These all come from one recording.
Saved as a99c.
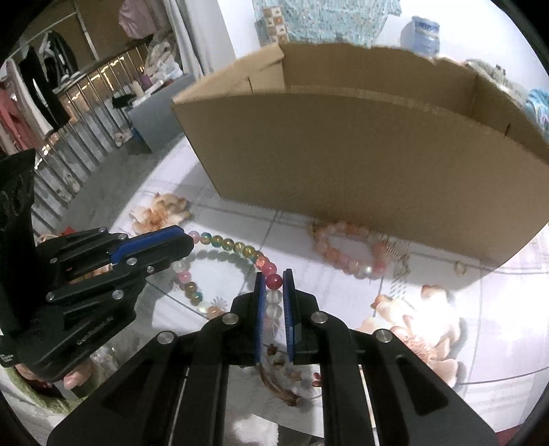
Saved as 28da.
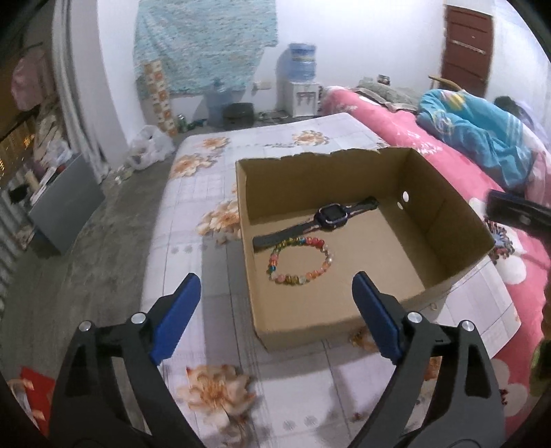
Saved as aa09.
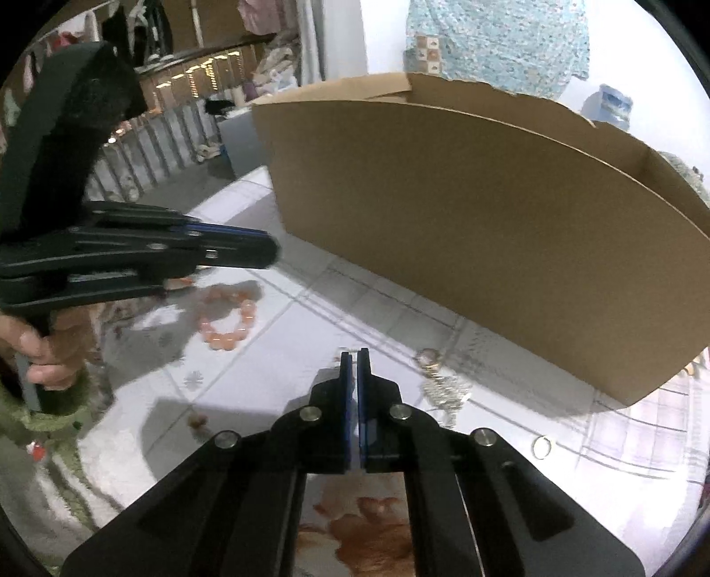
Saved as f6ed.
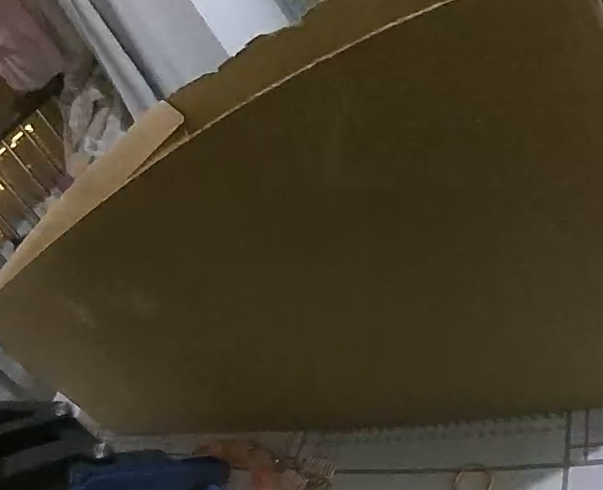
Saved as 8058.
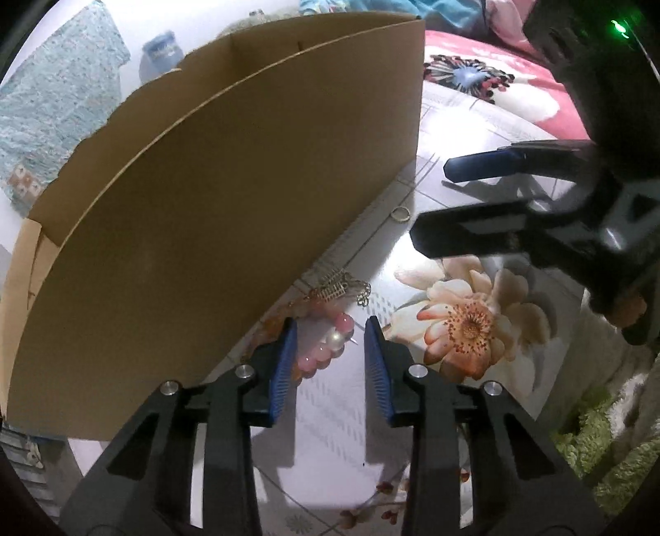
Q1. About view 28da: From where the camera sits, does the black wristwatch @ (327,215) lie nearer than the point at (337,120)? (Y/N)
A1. Y

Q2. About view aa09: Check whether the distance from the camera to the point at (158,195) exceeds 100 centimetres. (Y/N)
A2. Y

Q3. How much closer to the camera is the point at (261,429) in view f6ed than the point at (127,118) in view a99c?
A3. 156 centimetres

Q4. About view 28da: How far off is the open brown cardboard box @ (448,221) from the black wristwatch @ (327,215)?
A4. roughly 20 centimetres

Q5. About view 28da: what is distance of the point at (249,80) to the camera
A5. roughly 171 centimetres

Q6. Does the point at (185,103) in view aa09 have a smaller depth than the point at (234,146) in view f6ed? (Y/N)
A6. N

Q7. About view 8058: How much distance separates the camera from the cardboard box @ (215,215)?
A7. roughly 8 centimetres

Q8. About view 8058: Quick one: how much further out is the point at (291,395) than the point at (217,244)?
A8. roughly 3 centimetres

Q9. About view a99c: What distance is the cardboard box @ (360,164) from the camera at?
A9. roughly 10 centimetres

